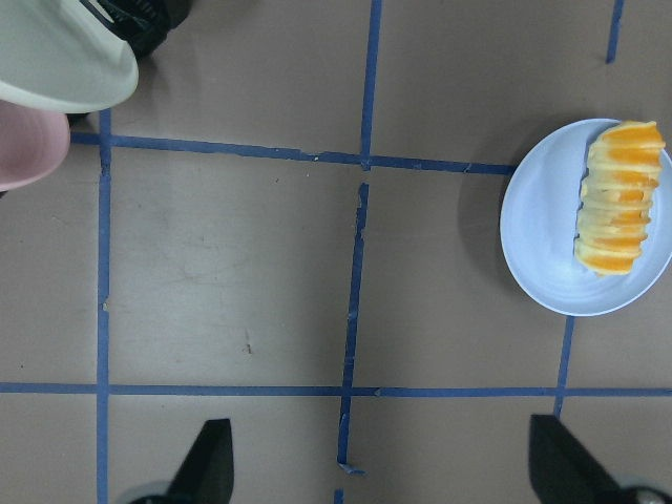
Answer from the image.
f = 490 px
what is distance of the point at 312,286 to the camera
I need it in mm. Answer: Close to 488 mm.
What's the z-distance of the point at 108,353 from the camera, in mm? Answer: 472 mm from the camera.
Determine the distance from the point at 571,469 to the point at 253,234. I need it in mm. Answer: Roughly 387 mm.
